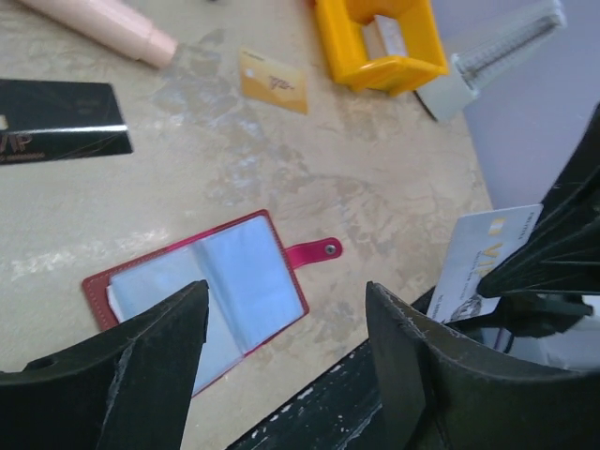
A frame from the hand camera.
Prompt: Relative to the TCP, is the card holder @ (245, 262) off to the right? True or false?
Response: False

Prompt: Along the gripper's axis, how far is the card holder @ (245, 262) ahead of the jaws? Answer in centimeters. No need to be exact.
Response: 10 cm from the fingertips.

